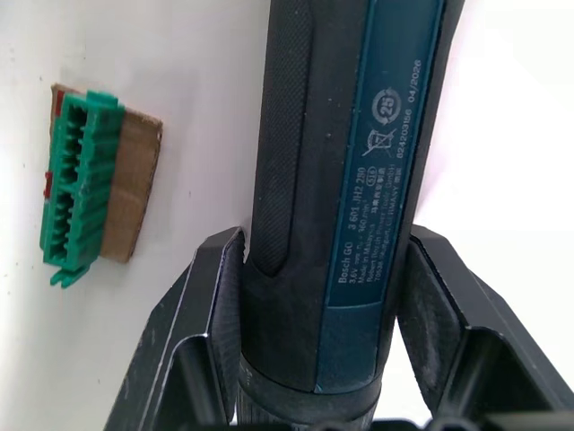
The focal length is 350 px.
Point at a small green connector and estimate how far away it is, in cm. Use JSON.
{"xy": [86, 130], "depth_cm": 7.9}
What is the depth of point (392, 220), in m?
0.070
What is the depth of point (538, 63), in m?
0.082
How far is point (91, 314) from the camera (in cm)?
10.9
